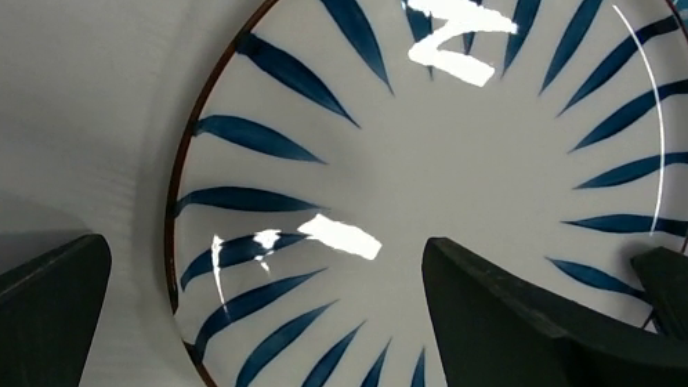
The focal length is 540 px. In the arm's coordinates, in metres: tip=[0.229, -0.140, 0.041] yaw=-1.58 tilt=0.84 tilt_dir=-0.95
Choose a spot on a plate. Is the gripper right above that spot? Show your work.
Plate: at (473, 73)
Where the gripper would land: (222, 221)
Gap right in the picture ≈ 0.090 m
Gap up in the picture ≈ 0.036 m
Picture right, in the arm's axes = (cos(yaw), sin(yaw)) = (cos(-1.58), sin(-1.58)) = (-0.009, -1.000)
Picture up, in the arm's axes = (-sin(yaw), cos(yaw)) = (1.000, -0.009)
Move = gap right * picture right + gap up * picture up = 0.090 * (-0.009, -1.000) + 0.036 * (1.000, -0.009) = (0.035, -0.090) m
Target = tip + move = (0.229, -0.140) + (0.035, -0.090) = (0.264, -0.230) m
Length of the move = sqrt(0.035^2 + (-0.090)^2) = 0.097 m
Lined up (within 0.02 m)? 0.097 >= 0.02, so no
